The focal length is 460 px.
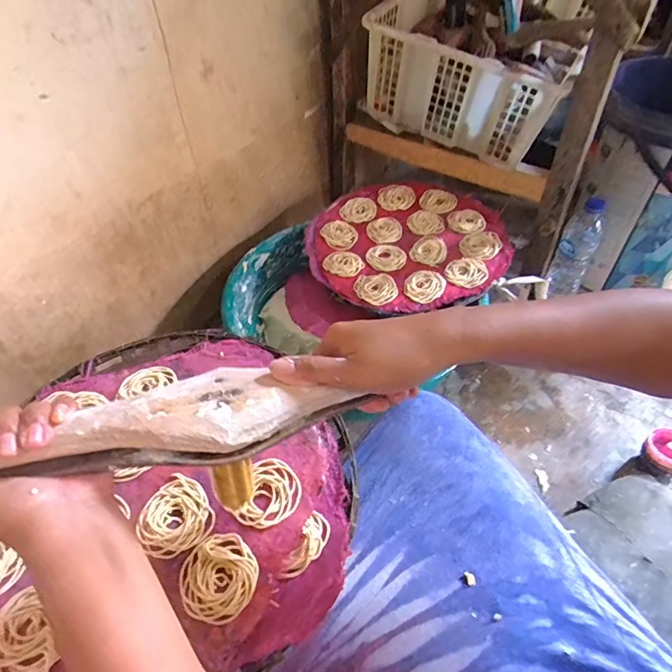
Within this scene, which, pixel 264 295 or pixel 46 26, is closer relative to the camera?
pixel 46 26

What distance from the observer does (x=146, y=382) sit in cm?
54.4

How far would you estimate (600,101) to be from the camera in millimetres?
663

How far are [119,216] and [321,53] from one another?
1.648ft

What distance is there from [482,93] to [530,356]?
57.7cm

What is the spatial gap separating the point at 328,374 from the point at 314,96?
790mm

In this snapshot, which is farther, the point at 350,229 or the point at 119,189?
the point at 350,229

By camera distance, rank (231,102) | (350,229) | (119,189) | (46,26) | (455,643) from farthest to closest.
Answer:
(350,229) > (231,102) > (119,189) > (46,26) > (455,643)

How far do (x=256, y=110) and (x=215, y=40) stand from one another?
5.53 inches

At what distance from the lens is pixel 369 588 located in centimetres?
44.5

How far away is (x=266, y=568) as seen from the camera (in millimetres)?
403

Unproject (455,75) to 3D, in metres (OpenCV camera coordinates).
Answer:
(0.192, -0.417, 0.746)

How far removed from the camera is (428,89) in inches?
31.04

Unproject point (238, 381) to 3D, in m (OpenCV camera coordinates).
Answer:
(-0.069, 0.032, 0.326)

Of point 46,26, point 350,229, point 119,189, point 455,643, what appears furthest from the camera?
point 350,229

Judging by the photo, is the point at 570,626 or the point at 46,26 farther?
the point at 46,26

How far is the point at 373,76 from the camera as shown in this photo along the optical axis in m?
0.826

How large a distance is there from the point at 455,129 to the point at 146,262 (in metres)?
0.580

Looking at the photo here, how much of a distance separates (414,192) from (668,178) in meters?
0.416

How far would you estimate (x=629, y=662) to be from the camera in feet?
1.293

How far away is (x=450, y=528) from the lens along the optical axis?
47.2 centimetres

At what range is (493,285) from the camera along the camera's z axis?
2.437ft

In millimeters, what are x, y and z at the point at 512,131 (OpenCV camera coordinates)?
(292, -337, 767)
